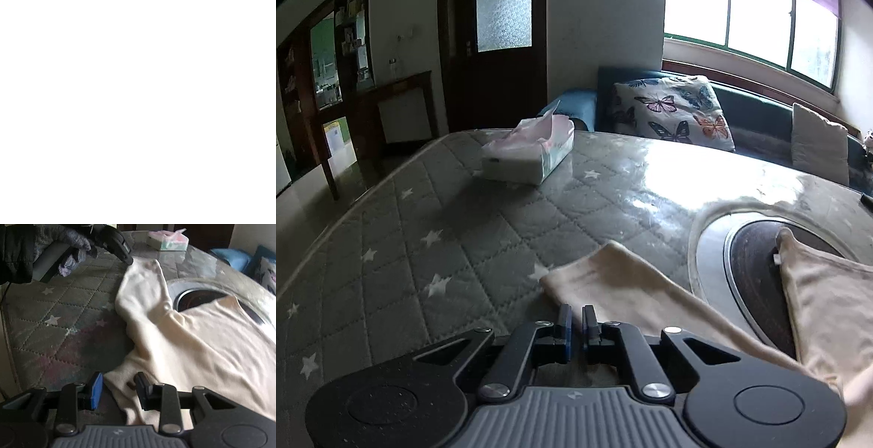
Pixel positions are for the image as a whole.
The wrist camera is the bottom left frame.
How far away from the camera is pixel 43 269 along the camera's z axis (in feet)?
0.753

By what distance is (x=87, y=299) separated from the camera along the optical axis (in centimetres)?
29.2

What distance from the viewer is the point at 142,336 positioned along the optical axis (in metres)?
0.216

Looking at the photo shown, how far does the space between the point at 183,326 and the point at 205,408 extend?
7.45 inches

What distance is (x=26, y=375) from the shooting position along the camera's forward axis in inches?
6.91

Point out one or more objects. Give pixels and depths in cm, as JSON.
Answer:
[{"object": "quilted table", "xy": [60, 314], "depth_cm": 25.5}, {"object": "cream shirt", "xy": [210, 344], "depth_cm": 25.4}]

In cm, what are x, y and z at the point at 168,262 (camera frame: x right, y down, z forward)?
(8.7, -20.2, 46.4)

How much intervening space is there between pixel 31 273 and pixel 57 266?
4.3cm

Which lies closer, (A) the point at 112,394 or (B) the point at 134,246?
(A) the point at 112,394

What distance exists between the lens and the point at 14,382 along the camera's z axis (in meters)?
0.170

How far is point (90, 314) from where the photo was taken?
0.869 ft

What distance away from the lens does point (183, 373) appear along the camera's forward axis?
0.208 m

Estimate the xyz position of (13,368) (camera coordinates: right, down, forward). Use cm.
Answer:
(-15.0, 4.1, 17.9)

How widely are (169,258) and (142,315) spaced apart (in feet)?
1.032

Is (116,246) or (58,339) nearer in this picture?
(58,339)

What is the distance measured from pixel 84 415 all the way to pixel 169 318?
0.555 ft

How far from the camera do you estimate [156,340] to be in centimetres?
22.5

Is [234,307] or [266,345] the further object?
[234,307]
